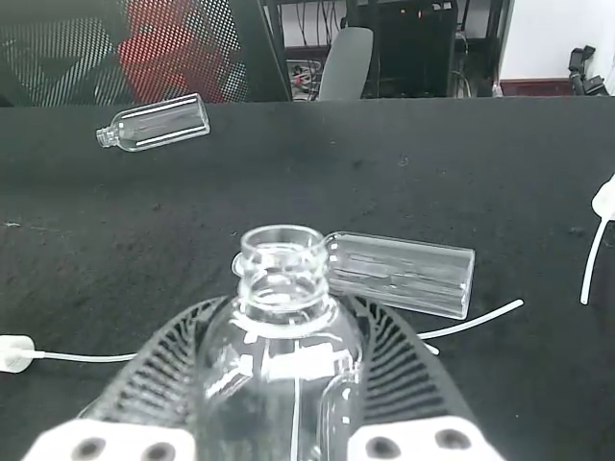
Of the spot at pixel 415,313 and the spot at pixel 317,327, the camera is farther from the spot at pixel 415,313.
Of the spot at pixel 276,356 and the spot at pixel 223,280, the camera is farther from the spot at pixel 223,280.
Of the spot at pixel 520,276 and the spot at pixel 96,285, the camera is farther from the spot at pixel 96,285.
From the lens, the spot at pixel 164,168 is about 37.5 centimeters away.
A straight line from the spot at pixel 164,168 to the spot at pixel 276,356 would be 30.6 centimeters long.
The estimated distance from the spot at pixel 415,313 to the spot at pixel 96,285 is 21.6 centimeters.
